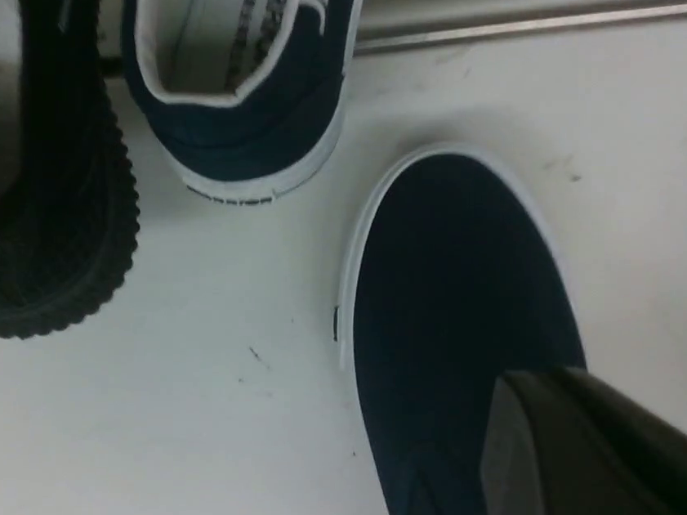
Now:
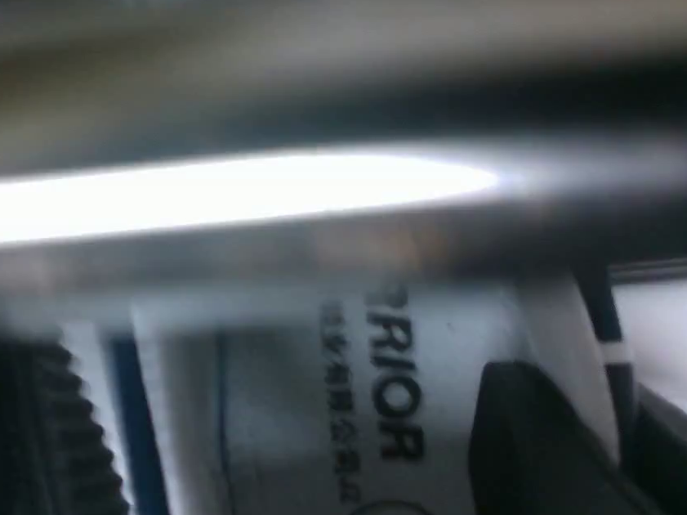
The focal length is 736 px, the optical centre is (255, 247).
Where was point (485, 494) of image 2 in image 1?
on the gripper
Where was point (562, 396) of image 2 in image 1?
on the gripper
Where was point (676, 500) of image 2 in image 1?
on the gripper
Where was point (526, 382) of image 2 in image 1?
on the gripper
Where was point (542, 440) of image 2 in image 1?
on the gripper
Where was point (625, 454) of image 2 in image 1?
on the gripper
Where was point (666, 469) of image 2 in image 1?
on the gripper
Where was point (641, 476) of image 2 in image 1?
on the gripper
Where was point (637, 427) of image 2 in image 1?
on the gripper
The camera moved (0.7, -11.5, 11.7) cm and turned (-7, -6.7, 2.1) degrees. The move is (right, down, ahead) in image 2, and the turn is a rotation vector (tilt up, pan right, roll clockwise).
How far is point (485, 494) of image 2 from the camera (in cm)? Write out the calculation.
Match in image 1: it moves with the camera, so can't triangulate
Estimated depth ≈ 10.4 cm
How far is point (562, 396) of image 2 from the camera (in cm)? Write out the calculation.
Match in image 1: it moves with the camera, so can't triangulate
Estimated depth ≈ 10.1 cm
